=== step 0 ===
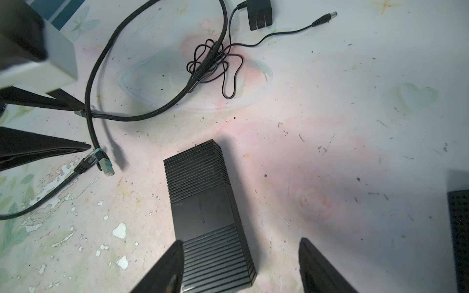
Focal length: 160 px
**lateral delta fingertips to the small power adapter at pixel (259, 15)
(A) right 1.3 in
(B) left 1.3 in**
A

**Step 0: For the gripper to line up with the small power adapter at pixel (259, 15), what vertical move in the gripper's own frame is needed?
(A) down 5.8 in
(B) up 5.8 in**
B

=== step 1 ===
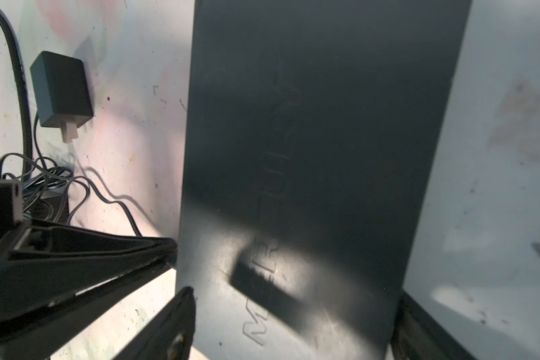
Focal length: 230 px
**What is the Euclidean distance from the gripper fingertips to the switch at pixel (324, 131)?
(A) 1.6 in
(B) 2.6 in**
B

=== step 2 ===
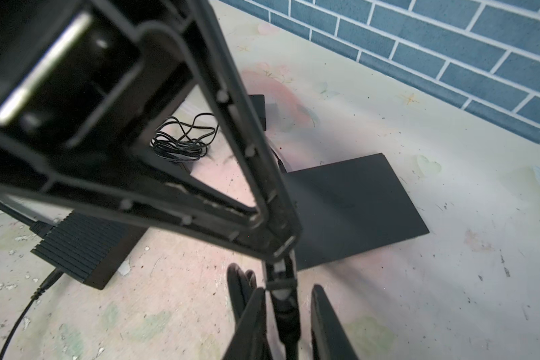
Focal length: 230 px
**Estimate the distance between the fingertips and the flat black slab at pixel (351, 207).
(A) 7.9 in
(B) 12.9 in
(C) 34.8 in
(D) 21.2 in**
A

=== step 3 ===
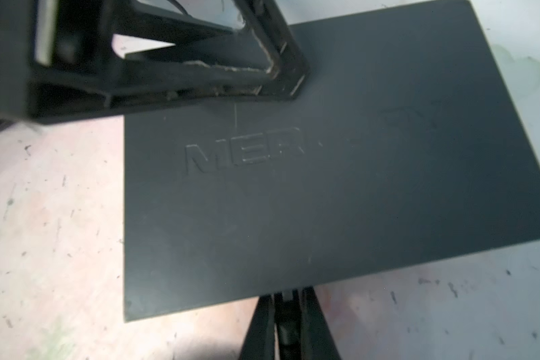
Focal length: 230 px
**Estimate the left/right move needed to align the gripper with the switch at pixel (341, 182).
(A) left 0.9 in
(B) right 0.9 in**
B

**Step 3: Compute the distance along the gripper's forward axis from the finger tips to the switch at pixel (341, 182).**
0.6 in.

